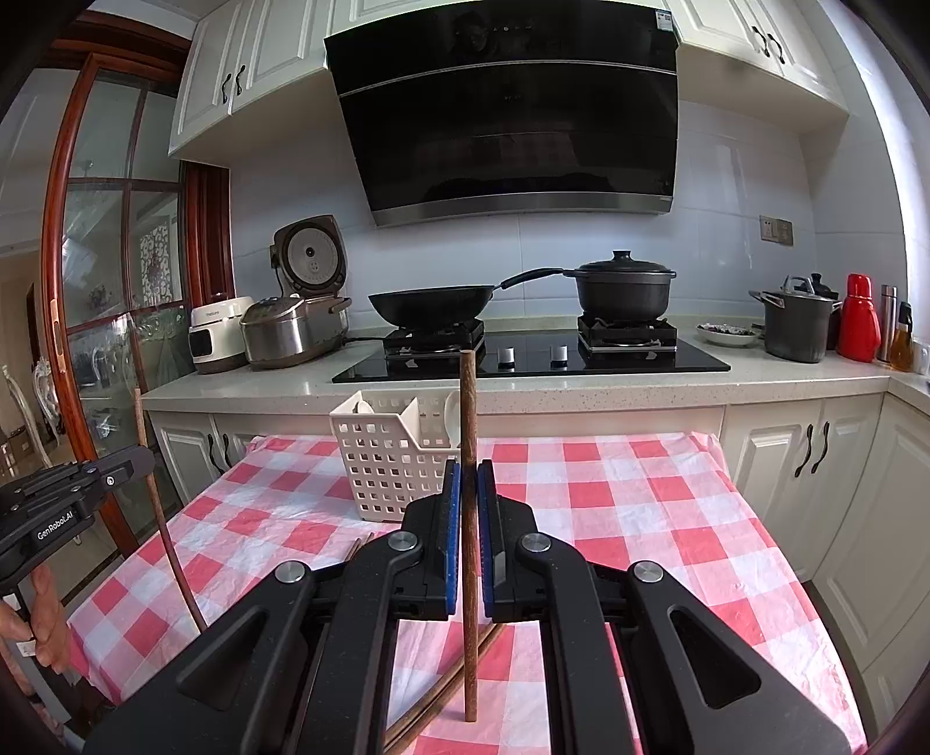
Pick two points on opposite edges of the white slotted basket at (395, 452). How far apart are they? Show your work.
Physical span ≈ 13.2 cm
Opposite edges: (343, 462), (450, 443)
Span in the image = √((450 − 343)² + (462 − 443)²) = 109 px
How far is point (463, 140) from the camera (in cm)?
81.1
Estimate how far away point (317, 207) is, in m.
1.121
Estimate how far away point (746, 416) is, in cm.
53.4
